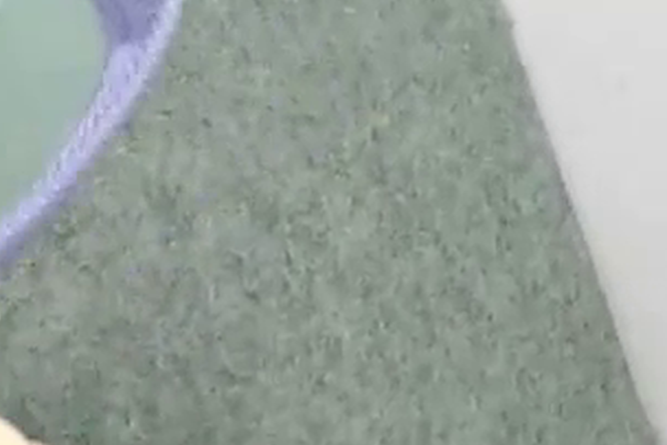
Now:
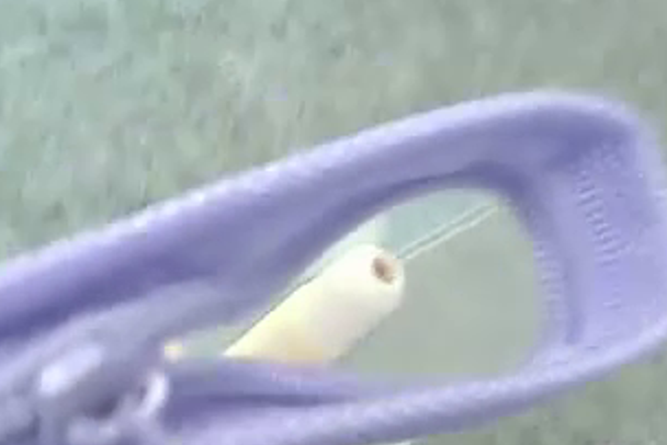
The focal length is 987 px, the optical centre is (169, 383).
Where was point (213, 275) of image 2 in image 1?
moved
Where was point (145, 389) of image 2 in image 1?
moved
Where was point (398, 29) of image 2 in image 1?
out of view
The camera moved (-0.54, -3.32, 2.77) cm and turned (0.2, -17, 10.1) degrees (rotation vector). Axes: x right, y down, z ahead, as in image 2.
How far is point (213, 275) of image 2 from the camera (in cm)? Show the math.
In image 1: it moved, so can't triangulate
Estimated depth ≈ 9.4 cm
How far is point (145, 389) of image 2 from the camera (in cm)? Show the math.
In image 1: it moved, so can't triangulate
Estimated depth ≈ 9.2 cm
